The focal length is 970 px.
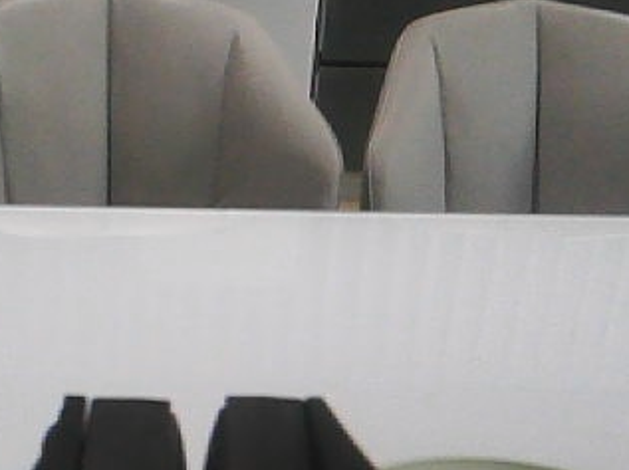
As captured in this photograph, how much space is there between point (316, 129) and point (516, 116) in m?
0.287

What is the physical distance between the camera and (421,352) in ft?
2.086

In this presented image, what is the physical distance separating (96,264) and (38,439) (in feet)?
0.826

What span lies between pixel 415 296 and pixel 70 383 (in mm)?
279

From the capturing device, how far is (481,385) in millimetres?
598

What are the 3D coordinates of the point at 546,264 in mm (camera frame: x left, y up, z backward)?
(-185, -24, -814)

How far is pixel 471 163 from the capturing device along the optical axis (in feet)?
3.981

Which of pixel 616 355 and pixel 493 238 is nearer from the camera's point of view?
pixel 616 355

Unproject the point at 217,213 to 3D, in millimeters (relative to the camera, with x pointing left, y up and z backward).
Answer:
(87, 20, -871)

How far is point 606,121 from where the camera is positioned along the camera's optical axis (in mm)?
1237

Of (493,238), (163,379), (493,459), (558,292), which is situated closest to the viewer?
(493,459)

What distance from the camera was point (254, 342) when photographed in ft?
2.054

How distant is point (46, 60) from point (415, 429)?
28.39 inches

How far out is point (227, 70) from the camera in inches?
44.19

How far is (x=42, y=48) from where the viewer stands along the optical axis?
108.3 centimetres

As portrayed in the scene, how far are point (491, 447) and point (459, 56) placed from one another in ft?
2.485

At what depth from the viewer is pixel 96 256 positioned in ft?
2.441

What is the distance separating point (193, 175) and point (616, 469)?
69.8cm

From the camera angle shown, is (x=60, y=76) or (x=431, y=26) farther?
(x=431, y=26)

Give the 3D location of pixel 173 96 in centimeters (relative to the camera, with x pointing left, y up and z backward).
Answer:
(16.4, 16.2, -112.5)

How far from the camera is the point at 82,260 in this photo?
0.733 m

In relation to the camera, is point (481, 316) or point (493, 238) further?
point (493, 238)

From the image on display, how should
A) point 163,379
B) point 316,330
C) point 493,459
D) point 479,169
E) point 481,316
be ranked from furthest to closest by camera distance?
point 479,169
point 481,316
point 316,330
point 163,379
point 493,459
